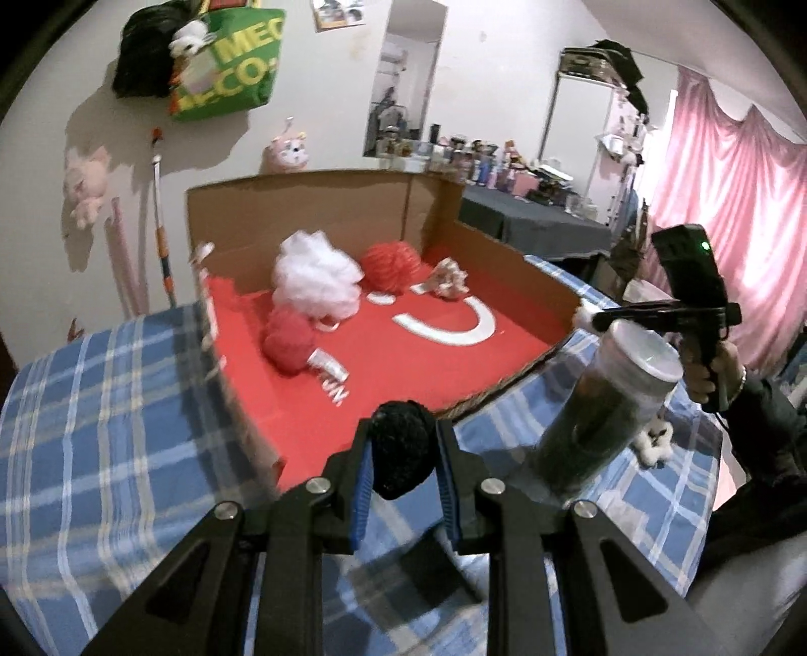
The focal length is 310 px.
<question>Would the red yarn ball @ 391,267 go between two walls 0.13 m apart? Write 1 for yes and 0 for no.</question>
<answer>1</answer>
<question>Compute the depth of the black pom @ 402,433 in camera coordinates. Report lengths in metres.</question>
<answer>0.11 m</answer>
